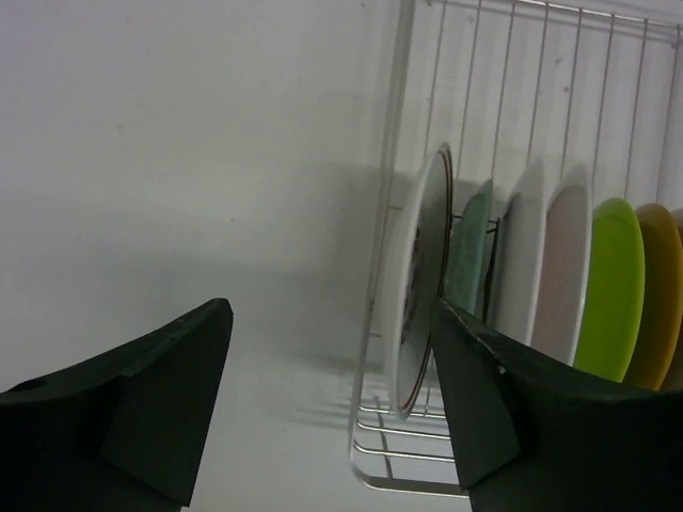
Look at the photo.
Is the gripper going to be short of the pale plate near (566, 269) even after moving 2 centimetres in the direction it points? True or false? True
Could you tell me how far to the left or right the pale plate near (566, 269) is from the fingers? Right 11.9 centimetres
